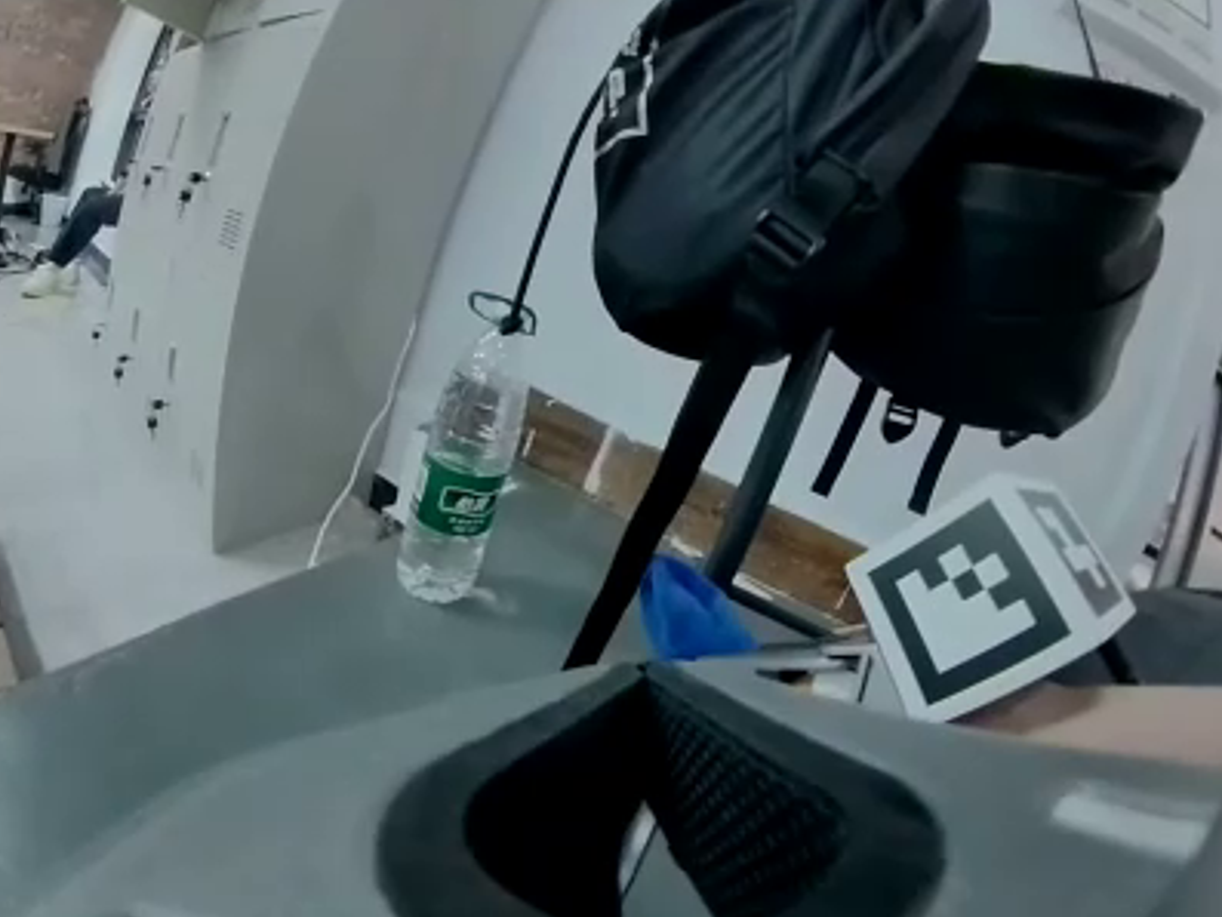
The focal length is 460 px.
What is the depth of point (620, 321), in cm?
32.1
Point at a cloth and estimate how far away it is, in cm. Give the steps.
Position in the image: (691, 604)
Edge pixels: (642, 610), (731, 600)
Size in the image = sqrt((731 - 642)^2 + (610 - 600)^2) = 90 px
Physical size: about 5.3 cm
Depth = focal length * physical size / size in the image = 460 * 5.3 / 90 = 27.1 cm
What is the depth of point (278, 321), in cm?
65.7
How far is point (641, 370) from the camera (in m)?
0.86
